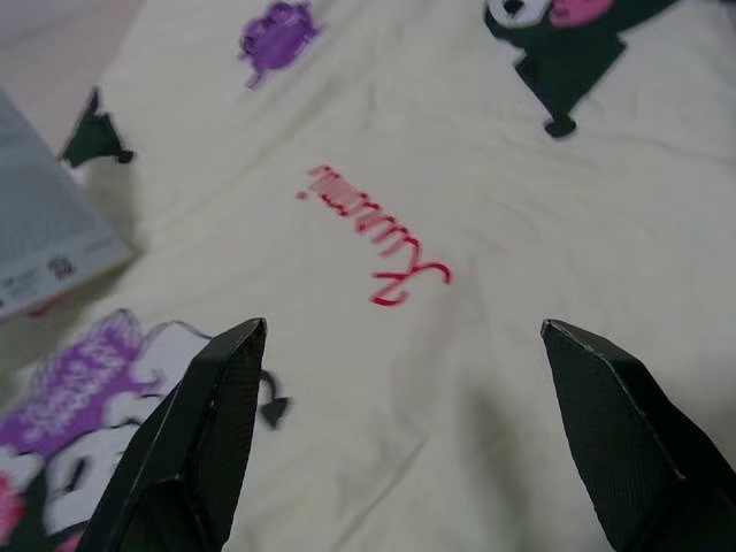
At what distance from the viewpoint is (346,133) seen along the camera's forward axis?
0.35 m

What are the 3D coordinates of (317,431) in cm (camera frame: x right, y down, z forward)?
(-2.6, 8.5, 24.5)

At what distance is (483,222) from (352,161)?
11.6cm

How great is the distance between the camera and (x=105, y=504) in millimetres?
62

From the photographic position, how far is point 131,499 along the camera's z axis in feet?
0.20

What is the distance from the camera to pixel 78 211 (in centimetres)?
35.4

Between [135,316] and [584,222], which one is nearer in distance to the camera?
[584,222]

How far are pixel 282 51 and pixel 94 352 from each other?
307 millimetres

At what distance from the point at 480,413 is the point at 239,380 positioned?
5.89 inches

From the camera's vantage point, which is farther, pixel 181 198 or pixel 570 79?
pixel 181 198

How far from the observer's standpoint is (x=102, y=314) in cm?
35.0

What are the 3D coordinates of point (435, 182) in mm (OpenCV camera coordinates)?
(42, -54, 291)

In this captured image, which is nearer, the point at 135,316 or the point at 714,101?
the point at 714,101

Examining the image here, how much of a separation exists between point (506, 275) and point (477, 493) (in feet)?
0.34

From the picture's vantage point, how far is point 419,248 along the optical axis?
270mm

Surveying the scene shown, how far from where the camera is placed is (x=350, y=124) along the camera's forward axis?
0.35 meters

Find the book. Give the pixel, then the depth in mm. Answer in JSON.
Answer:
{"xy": [40, 247], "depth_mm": 329}

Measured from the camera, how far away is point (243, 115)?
409 millimetres
